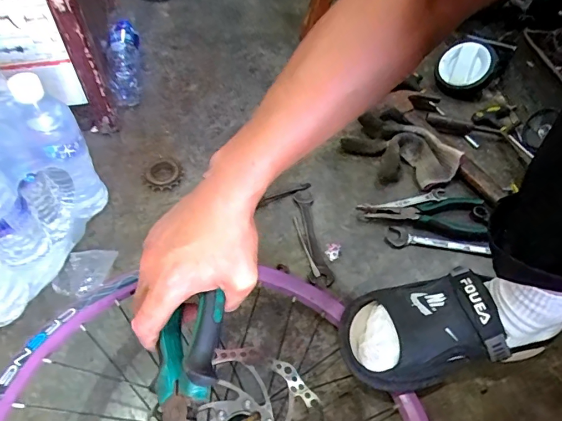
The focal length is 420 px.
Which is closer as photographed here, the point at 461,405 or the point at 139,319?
the point at 139,319

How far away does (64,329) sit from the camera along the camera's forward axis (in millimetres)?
399

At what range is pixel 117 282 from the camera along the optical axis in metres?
0.444

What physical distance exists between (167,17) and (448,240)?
0.747 m

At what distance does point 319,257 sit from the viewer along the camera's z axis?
1.910 ft

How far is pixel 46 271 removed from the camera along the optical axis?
527 mm

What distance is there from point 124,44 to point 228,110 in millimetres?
242

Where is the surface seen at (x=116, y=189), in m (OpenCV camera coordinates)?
(-0.249, -0.032, 0.635)

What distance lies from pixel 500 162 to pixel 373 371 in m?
0.456

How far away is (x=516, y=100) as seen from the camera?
784mm

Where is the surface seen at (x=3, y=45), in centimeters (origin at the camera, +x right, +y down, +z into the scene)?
(-40.4, -24.1, 60.7)

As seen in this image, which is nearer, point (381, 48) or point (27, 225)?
point (381, 48)

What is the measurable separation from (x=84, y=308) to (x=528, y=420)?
0.493 m

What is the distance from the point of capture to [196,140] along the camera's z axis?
70.8cm

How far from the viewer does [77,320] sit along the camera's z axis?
1.347ft

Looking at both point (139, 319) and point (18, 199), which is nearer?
point (139, 319)

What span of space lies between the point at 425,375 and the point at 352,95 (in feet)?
1.007

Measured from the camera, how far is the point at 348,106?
34.5 cm

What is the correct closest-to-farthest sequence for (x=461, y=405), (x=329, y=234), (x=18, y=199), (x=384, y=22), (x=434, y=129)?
(x=384, y=22), (x=18, y=199), (x=461, y=405), (x=329, y=234), (x=434, y=129)

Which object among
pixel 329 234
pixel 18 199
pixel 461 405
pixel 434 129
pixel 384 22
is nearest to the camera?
pixel 384 22

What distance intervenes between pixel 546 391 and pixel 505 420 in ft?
0.216

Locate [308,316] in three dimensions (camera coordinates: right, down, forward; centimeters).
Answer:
(3.5, 13.6, 53.4)

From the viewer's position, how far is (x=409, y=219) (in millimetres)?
620
